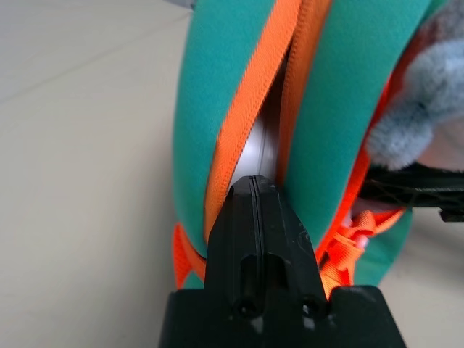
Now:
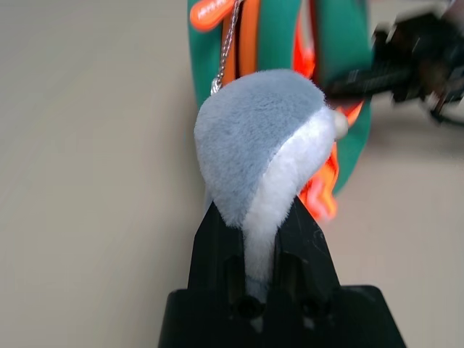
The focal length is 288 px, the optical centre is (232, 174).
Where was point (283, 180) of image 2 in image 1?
moved
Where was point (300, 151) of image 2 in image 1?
moved
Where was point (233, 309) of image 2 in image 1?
on the gripper
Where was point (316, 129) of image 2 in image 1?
moved
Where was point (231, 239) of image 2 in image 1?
on the gripper
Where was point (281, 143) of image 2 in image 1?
moved
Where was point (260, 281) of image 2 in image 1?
moved
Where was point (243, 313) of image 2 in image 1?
on the gripper
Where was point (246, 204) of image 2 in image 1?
moved
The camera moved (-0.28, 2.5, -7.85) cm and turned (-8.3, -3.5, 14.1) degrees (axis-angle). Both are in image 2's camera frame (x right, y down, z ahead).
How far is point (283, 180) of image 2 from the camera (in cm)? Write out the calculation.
In image 1: it moved, so can't triangulate
Depth ≈ 9.2 cm
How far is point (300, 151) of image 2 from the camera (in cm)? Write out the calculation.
In image 1: it moved, so can't triangulate
Depth ≈ 9.5 cm
